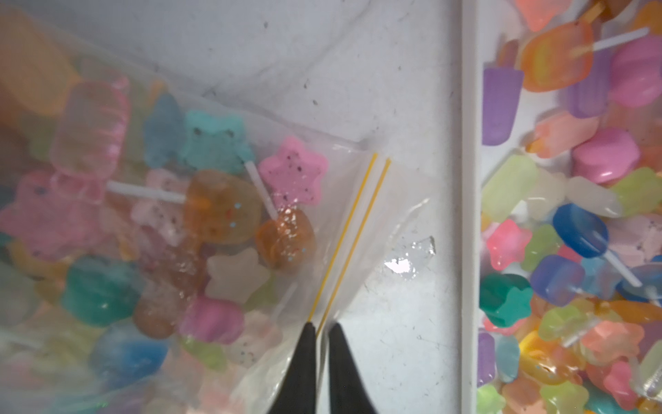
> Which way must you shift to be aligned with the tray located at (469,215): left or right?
right
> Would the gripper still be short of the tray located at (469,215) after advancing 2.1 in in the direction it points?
no
